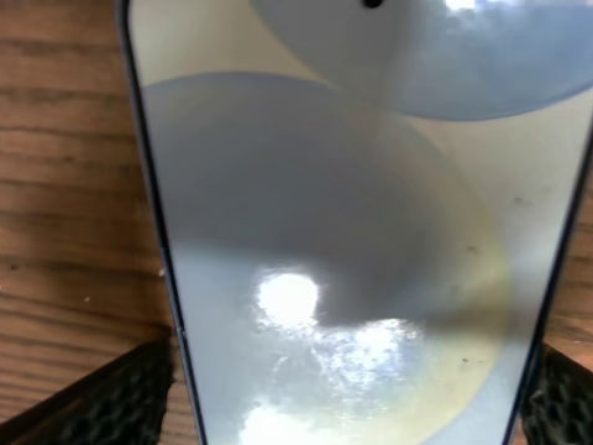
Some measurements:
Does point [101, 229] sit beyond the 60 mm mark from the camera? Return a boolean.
True
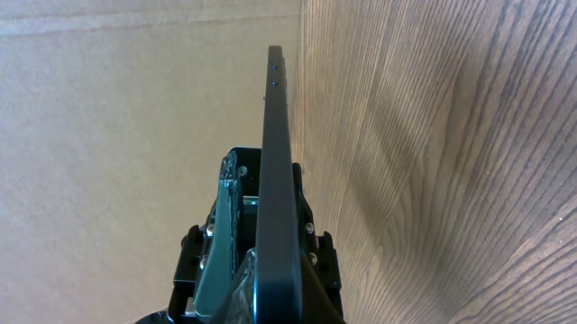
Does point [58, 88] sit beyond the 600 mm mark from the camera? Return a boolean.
False
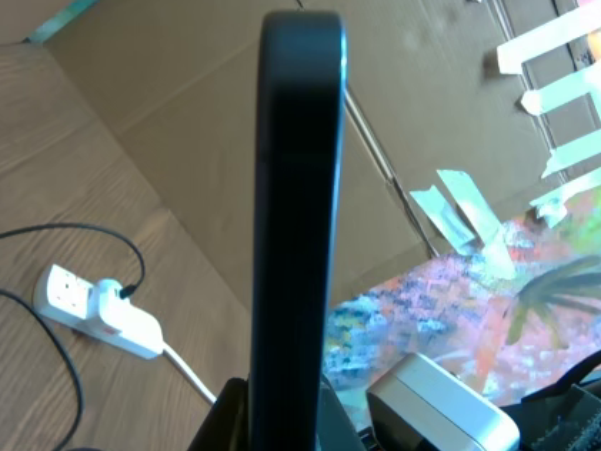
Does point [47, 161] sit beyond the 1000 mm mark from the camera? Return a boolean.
False
